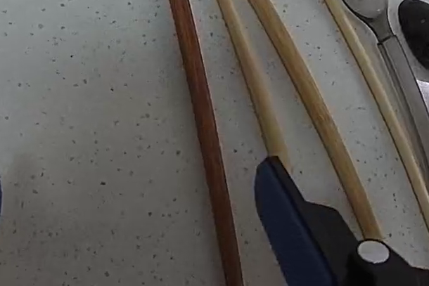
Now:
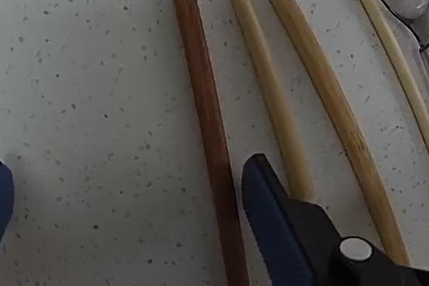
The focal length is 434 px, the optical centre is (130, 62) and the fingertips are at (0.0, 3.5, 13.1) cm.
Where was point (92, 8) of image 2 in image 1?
[100, 2]
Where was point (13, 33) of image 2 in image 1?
[33, 20]
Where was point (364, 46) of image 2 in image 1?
[329, 39]
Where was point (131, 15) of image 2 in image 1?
[133, 9]
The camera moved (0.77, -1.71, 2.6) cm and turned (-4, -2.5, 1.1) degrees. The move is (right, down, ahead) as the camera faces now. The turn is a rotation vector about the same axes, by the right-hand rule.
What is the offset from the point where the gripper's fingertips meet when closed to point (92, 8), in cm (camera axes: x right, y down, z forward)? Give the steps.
Match in image 1: (100, 2)
Lens distortion: small
With the camera's turn undone = (100, 2) rotated by (4, 2.5, -1.1) degrees = (117, -29)
Disparity in y = -29 - 8 = -37 px
Pixels from centre = -29 - 62 = -91 px
Depth = (focal length × move down - pixels from centre × move ahead) / disparity = (434 × (-1.71) - (-91) × 2.6) / (-37) = (-742.14 - (-236.6)) / (-37) = -505.54 / (-37) = 13.7 cm
Right of the camera = (x - centre x) × depth / focal length = (92 - 130) × 13.7 / 434 = -1.2 cm
Down from the camera = (y - centre y) × depth / focal length = (8 - 62) × 13.7 / 434 = -1.7 cm
From the fingertips = (right, down, depth) - fingertips = (-1.2, -1.7, 13.7) - (0.0, 3.5, 13.1) = (-1.2, -5.2, 0.6) cm
Is that point where the fingertips would close? no
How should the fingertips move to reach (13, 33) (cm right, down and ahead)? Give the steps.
Match in image 1: (33, 20)
Lens distortion: small
With the camera's turn undone = (33, 20) rotated by (4, 2.5, -1.1) degrees = (51, -9)
Disparity in y = -9 - 33 = -42 px
Pixels from centre = -9 - 62 = -71 px
Depth = (focal length × move down - pixels from centre × move ahead) / disparity = (434 × (-1.71) - (-71) × 2.6) / (-42) = (-742.14 - (-184.6)) / (-42) = -557.54 / (-42) = 13.3 cm
Right of the camera = (x - centre x) × depth / focal length = (13 - 130) × 13.3 / 434 = -3.6 cm
Down from the camera = (y - centre y) × depth / focal length = (33 - 62) × 13.3 / 434 = -0.9 cm
From the fingertips = (right, down, depth) - fingertips = (-3.6, -0.9, 13.3) - (0.0, 3.5, 13.1) = (-3.6, -4.4, 0.2) cm
Is that point where the fingertips would close? no
